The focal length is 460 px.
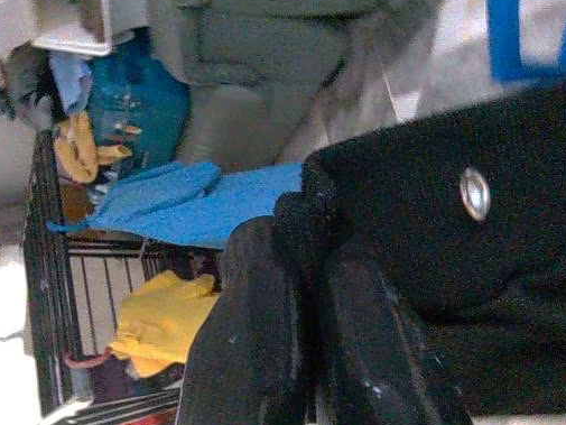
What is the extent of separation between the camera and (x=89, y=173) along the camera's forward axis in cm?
122.8

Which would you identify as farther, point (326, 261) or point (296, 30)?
point (296, 30)

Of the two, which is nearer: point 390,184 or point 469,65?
point 390,184

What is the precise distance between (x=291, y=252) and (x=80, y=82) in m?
1.189

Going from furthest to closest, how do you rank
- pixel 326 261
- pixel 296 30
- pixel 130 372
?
pixel 296 30, pixel 130 372, pixel 326 261

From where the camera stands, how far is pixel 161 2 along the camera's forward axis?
96.2cm

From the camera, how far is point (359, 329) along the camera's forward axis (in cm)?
6.4

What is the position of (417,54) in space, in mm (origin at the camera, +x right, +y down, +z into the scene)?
(305, -359, 1038)

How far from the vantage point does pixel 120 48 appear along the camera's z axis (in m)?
1.098

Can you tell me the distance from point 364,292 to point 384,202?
0.111 feet

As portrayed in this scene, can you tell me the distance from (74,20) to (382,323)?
1.252 metres

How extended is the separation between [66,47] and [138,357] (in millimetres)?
767

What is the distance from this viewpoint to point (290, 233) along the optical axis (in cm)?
8.3

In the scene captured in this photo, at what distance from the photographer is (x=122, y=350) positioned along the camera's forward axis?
0.721 m

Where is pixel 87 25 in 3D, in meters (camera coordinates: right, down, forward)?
(-0.466, -0.447, 1.060)

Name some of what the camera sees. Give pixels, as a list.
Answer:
- black cloth (490, 284)

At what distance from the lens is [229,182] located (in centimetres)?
86.7

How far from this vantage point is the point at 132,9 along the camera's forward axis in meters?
1.062
